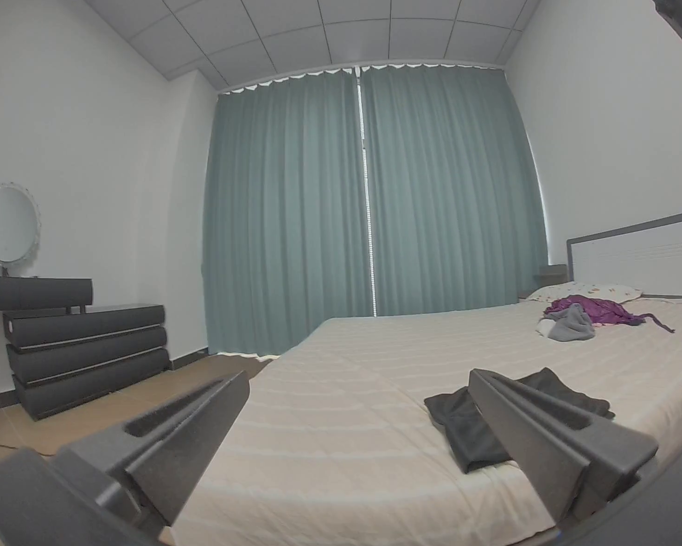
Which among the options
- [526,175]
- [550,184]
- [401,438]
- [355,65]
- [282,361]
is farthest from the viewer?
[355,65]

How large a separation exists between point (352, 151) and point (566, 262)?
2151mm

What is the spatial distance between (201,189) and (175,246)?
68.6 centimetres

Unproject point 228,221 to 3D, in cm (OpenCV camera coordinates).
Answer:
(-109.0, -48.3, 218.4)

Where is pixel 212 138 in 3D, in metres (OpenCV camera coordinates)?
(-1.449, -1.451, 2.265)

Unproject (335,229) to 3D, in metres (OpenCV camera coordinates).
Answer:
(-0.046, -0.372, 2.040)

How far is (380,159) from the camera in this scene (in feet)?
6.529

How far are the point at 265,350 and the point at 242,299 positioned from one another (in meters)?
0.513

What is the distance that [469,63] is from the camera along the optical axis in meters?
1.832

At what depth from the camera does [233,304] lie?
2156mm

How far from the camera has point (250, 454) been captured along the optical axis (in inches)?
12.88

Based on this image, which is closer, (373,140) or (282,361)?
(282,361)

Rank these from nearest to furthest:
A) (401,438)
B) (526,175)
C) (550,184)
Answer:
(401,438)
(550,184)
(526,175)

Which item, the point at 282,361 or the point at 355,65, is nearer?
the point at 282,361

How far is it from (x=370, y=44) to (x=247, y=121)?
4.882 ft

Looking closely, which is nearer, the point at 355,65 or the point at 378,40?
the point at 378,40

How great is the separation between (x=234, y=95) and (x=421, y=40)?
2115mm

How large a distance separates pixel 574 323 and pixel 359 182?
1839mm

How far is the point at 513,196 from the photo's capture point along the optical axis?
1817mm

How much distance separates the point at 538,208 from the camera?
177.9 centimetres

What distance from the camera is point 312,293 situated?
2063 mm

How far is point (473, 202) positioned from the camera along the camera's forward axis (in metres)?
1.871

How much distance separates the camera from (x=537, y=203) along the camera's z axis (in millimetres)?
1781
